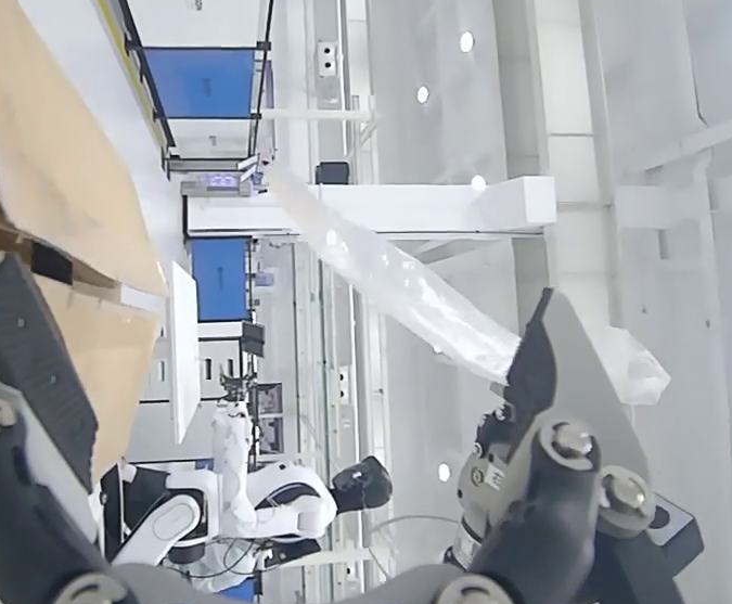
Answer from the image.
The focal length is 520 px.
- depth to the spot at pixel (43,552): 6.3 cm
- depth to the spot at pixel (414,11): 898.9 cm
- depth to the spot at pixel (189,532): 202.6 cm
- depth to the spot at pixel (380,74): 874.6 cm
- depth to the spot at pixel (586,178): 705.1 cm
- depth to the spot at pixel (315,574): 818.1 cm
